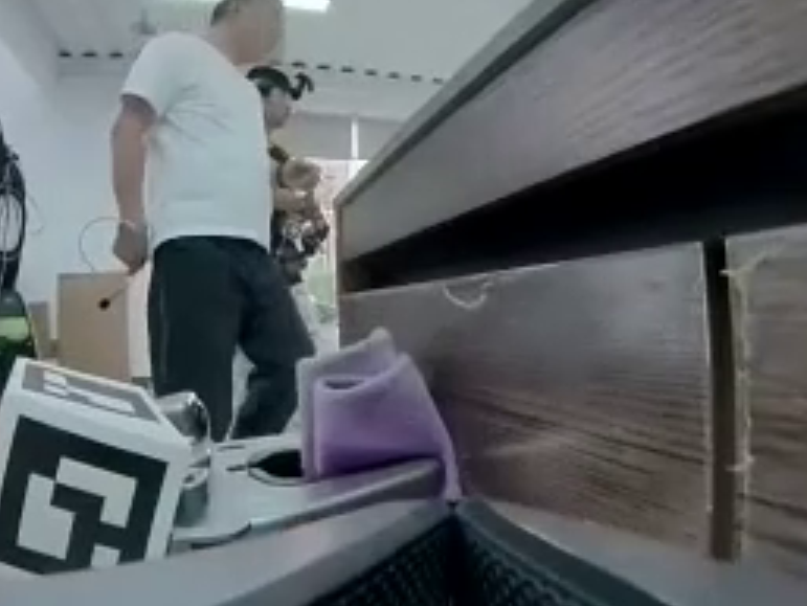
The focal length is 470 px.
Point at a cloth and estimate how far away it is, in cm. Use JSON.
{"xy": [375, 412], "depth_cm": 21.2}
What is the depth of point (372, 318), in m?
0.357
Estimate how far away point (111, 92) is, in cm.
356.5
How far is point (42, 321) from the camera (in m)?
3.241
